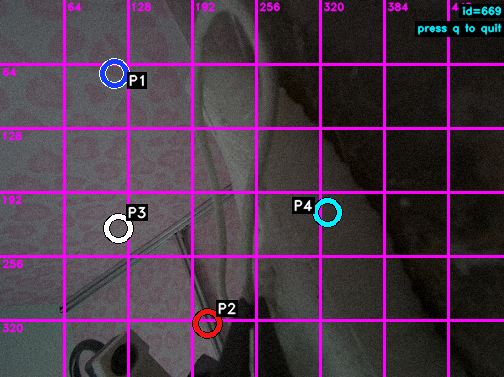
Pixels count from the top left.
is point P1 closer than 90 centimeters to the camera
Yep.
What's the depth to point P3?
Approx. 68.5 centimeters.
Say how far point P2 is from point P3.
Approx. 41.0 centimeters.
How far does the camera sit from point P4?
Approx. 6.3 centimeters.
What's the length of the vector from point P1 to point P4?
Approx. 44.5 centimeters.
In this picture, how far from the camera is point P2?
Approx. 68.4 centimeters.
